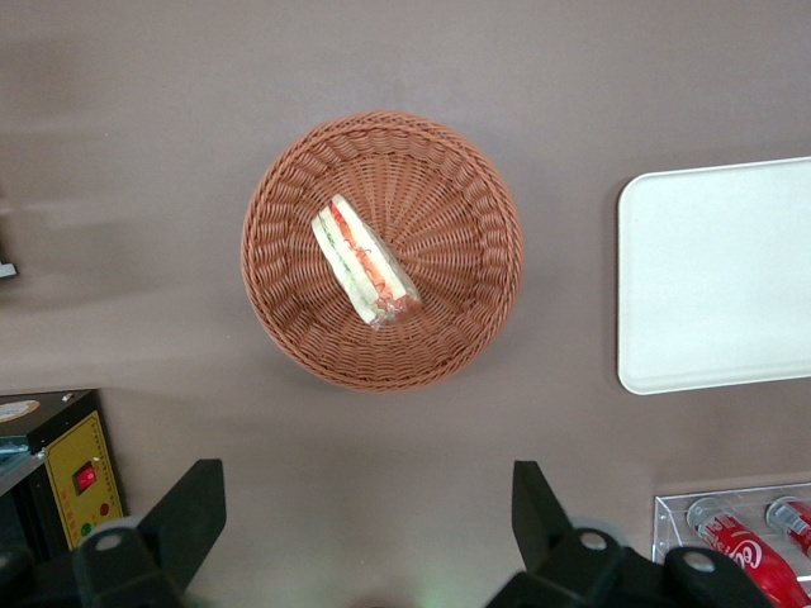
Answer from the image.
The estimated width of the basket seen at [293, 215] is 28.9 cm.
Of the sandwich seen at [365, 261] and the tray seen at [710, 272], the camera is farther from the tray.
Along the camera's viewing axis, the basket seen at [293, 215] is 53.9 cm out.
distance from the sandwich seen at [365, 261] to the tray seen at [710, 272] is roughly 41.1 cm
